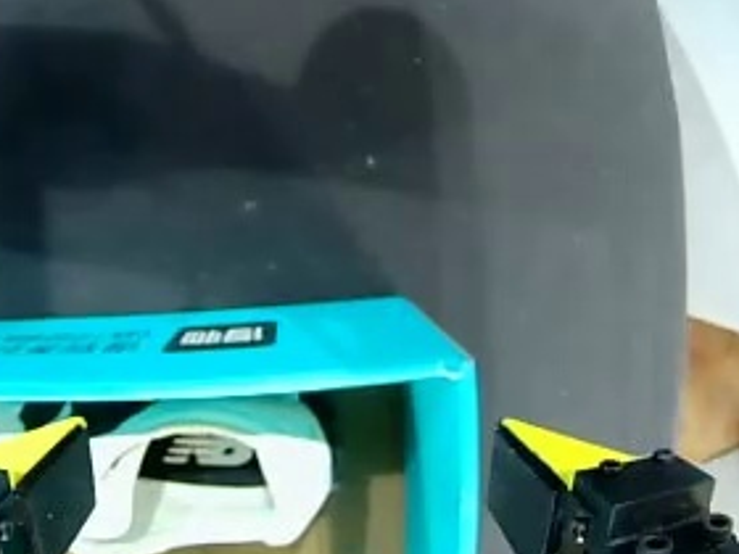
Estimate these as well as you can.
**At what distance from the camera does point x=143, y=441 appear?**
Around 25.5 centimetres.

**Measure the straight-line distance from point x=634, y=304 to point x=143, y=441.**
Around 34.7 centimetres.

**Length of the straight line joining point x=711, y=114 and point x=713, y=375?**
Around 77.3 centimetres.

**Find out if point x=360, y=381 is farther than 10 centimetres from the camera
Yes or no?**
Yes.

**Distance from point x=212, y=230 to point x=360, y=381?**
Around 16.7 centimetres.

**Check the photo: how much farther is point x=711, y=114 than point x=634, y=304?**
Around 47.4 centimetres.

**Find out if point x=241, y=101 is farther than 80 centimetres from the camera
Yes or no?**
No.

